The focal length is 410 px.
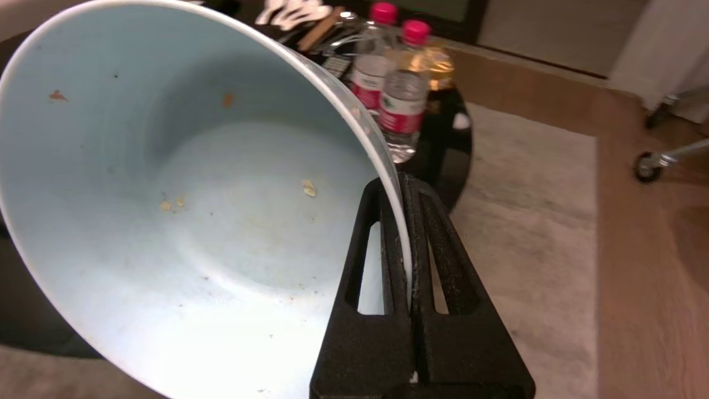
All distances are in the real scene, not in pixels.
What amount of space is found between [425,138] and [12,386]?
0.911 metres

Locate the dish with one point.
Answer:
(182, 214)

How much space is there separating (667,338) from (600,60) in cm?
138.2

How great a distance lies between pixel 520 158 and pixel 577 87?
2.312 ft

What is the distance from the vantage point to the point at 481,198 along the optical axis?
125.1 centimetres

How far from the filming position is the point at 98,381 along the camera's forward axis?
2.676 ft

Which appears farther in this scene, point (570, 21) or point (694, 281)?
point (570, 21)

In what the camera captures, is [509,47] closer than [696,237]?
No

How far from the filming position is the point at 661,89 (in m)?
1.677

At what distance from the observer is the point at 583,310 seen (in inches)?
39.41

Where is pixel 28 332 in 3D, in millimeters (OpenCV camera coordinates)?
(-327, 134, 414)

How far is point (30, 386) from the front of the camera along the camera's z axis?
79.7cm

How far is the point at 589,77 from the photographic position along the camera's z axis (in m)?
1.899

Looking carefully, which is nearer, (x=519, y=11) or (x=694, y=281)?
(x=694, y=281)

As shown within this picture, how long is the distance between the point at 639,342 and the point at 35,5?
69.35 inches

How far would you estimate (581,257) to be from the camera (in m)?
1.119

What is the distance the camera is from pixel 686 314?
1.022 meters

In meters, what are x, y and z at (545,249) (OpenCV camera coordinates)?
(0.542, 0.141, 1.131)
